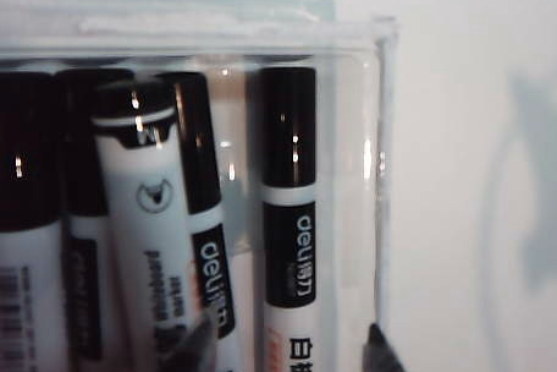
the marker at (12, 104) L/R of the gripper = left
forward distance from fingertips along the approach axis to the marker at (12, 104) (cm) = 3.1
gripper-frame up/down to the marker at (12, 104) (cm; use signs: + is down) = -3.0
